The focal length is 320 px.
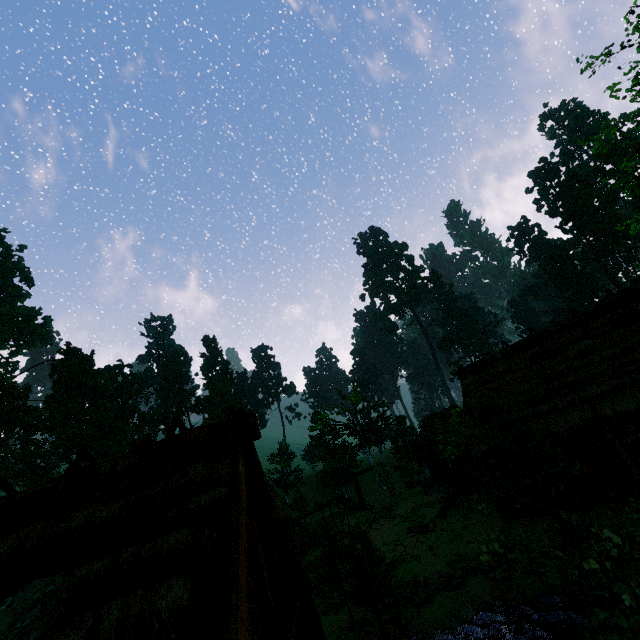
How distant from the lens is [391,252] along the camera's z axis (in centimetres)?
7775

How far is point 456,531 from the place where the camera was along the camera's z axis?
17.3 m

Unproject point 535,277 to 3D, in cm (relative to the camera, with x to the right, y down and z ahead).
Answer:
(4668, -921, 6931)

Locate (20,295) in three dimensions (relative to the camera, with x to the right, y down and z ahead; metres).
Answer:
(-55.34, -4.53, 59.12)

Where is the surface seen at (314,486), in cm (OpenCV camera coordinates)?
(-96, 2920, 5612)

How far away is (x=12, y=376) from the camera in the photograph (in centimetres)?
4781

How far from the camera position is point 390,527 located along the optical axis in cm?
2277

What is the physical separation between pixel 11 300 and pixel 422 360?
85.6 m

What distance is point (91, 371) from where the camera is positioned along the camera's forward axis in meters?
45.4

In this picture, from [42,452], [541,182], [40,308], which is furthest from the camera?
[541,182]

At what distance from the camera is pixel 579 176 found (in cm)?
6353

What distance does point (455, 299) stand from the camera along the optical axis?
7250 cm

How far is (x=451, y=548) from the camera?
53.2 ft

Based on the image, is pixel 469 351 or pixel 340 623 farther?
pixel 469 351

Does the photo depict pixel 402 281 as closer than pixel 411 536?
No

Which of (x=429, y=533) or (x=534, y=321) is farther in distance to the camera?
(x=534, y=321)

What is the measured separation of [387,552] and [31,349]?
62.5 metres

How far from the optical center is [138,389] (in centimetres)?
6394

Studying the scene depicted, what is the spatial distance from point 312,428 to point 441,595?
1704 inches

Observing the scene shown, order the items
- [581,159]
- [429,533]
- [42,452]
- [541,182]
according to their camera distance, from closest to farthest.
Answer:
[429,533], [42,452], [541,182], [581,159]

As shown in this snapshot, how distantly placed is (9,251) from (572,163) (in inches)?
4453

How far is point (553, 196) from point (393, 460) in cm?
6032

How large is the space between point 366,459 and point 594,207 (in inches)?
2639
